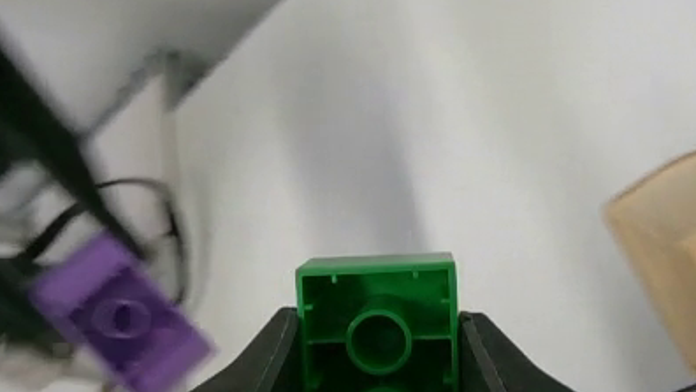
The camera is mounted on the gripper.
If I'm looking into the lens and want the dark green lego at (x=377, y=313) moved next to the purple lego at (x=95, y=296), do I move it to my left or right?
right
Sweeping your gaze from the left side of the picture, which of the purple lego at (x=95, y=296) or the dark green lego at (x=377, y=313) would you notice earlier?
the purple lego
